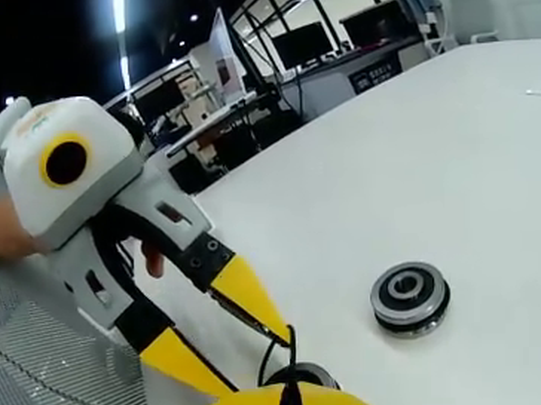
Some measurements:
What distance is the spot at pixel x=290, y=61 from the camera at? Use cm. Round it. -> ~255 cm
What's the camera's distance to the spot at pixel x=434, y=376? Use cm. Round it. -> ~12 cm
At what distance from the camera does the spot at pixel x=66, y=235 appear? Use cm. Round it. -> ~15 cm
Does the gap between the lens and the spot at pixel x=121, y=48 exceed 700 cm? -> no
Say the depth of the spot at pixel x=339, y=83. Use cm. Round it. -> ~210 cm
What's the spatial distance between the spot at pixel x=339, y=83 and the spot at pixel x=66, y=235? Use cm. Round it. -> ~222 cm
